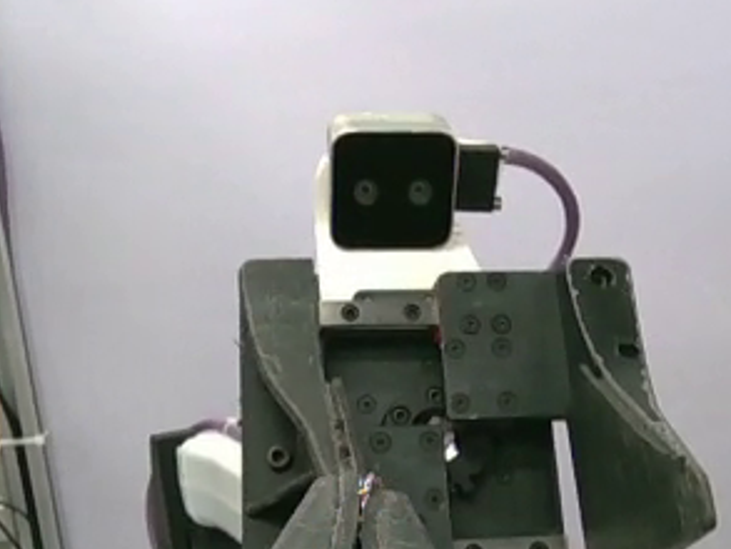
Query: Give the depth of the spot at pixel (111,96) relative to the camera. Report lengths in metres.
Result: about 0.759 m
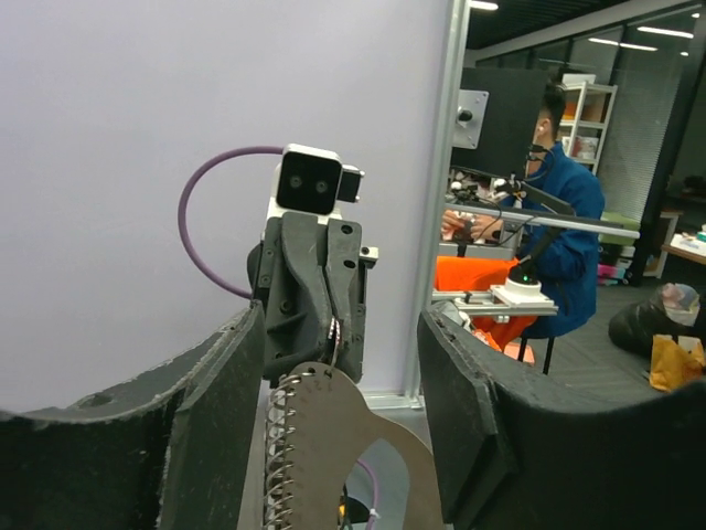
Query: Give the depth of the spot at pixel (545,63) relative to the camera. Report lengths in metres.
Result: about 4.905 m
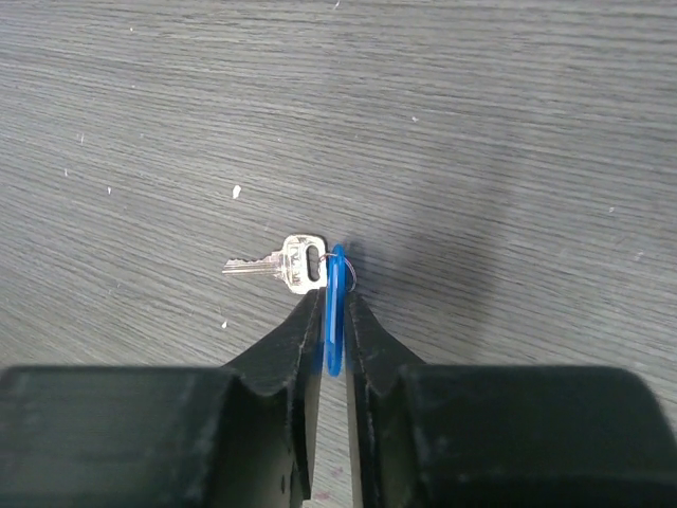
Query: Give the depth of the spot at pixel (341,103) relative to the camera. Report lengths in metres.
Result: about 0.156 m
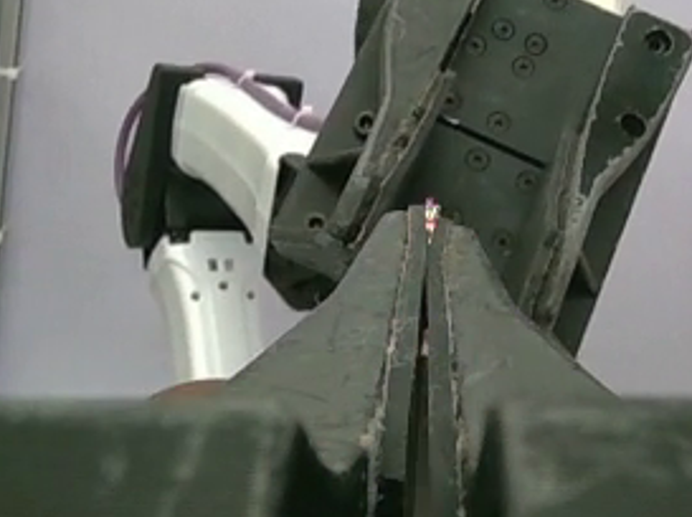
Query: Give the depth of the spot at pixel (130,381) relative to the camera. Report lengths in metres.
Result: about 0.863 m
